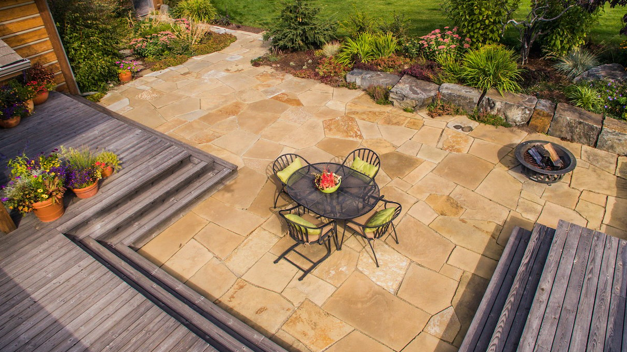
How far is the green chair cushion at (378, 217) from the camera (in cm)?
502.3
